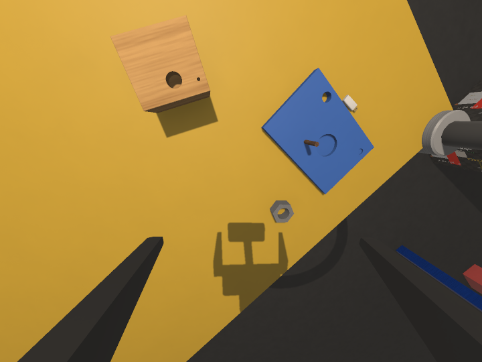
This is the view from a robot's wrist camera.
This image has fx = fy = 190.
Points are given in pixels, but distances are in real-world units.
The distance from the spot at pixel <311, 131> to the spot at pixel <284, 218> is 0.172 m.
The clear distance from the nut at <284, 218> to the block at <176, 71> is 0.225 m.
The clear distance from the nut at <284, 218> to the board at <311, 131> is 0.063 m.
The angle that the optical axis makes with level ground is 70°.
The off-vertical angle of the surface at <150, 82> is 90°.
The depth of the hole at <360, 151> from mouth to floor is 0.003 m.
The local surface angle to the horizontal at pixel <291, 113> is 0°.
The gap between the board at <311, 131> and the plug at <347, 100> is 0.007 m.
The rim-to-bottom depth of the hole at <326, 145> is 0.007 m.
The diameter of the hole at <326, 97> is 0.017 m.
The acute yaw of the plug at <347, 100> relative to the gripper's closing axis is 38°.
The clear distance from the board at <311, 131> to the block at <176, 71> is 0.098 m.
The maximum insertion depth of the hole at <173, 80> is 0.020 m.
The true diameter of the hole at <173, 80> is 0.019 m.
